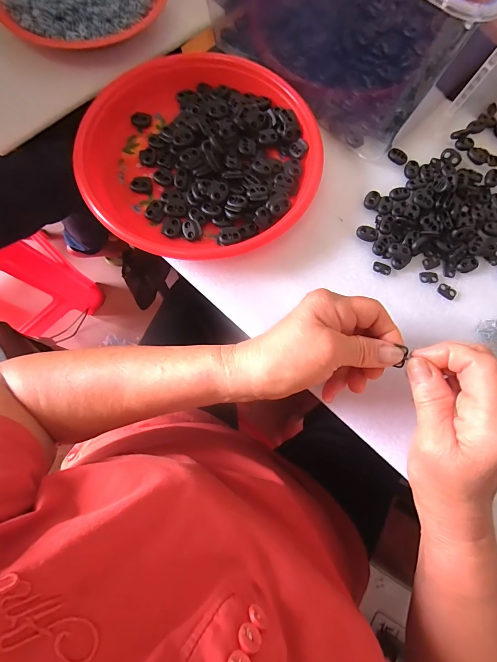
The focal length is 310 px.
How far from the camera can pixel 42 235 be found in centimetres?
103.2

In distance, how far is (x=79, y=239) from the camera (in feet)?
2.83

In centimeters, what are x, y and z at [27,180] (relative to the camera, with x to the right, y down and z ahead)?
(-41.1, -27.9, 57.3)

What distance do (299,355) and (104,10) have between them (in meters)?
0.43

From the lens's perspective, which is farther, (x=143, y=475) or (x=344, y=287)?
(x=344, y=287)

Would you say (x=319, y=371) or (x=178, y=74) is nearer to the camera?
(x=319, y=371)

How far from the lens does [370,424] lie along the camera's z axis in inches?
11.06

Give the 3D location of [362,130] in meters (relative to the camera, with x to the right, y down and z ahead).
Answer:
(0.127, -0.224, 0.344)

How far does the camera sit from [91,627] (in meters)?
0.14

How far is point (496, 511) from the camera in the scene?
0.940 ft

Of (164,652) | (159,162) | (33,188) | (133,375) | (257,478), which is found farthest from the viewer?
(33,188)

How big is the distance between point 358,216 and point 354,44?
200 mm

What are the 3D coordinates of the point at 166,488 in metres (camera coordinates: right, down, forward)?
(-0.056, 0.108, 0.212)

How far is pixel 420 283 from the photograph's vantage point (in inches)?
12.33

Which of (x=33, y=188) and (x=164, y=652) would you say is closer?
(x=164, y=652)

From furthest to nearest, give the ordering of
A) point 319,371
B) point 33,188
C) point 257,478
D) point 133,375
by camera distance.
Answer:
point 33,188, point 257,478, point 133,375, point 319,371

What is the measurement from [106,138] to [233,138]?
131mm

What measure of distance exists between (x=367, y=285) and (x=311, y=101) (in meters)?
0.22

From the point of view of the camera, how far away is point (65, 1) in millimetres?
331

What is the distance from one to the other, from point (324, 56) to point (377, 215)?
7.69 inches

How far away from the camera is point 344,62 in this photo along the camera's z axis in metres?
0.35

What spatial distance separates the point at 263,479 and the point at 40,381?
8.44 inches

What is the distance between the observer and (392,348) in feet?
0.76
